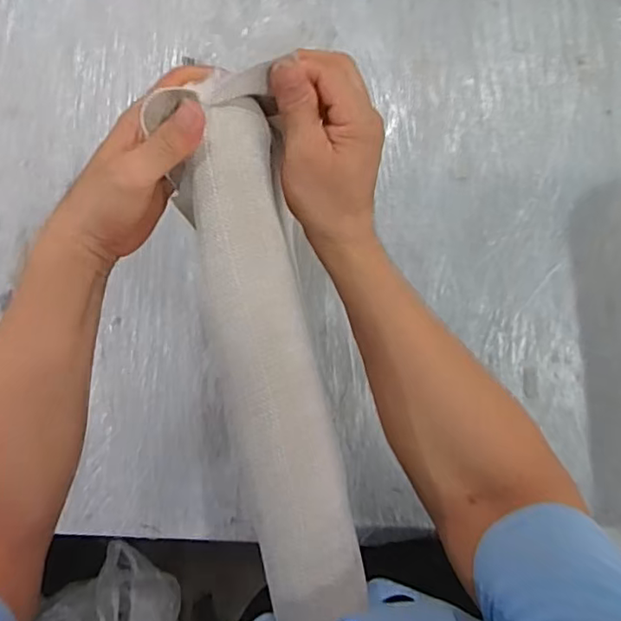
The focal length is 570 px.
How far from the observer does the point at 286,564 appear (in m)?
0.353

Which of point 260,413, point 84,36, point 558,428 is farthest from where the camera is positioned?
point 84,36

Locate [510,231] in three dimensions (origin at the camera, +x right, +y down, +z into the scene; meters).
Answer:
(0.268, -0.106, 0.778)

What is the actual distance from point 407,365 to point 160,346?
0.504 meters

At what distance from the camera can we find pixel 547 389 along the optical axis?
2.500 ft

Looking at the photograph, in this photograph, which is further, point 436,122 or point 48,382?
point 436,122

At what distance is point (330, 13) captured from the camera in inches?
31.79

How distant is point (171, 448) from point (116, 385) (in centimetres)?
11.8

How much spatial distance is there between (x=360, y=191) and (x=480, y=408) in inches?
6.63

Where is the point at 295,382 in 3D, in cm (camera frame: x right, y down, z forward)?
(-1.0, 4.7, 37.7)

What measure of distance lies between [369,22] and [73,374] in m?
0.654

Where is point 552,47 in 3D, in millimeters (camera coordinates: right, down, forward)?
(328, -358, 785)

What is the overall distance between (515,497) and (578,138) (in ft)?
1.909

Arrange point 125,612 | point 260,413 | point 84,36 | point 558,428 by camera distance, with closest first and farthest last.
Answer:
point 260,413, point 558,428, point 84,36, point 125,612

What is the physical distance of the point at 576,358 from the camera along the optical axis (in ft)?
2.493

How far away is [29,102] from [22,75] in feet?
0.131

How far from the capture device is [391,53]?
79.1cm

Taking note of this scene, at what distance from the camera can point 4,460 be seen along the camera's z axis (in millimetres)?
362

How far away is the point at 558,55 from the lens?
784 millimetres

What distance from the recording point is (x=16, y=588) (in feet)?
1.176

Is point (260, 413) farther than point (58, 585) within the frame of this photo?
No

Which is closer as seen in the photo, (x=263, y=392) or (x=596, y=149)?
(x=263, y=392)

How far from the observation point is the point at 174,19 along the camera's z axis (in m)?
0.837
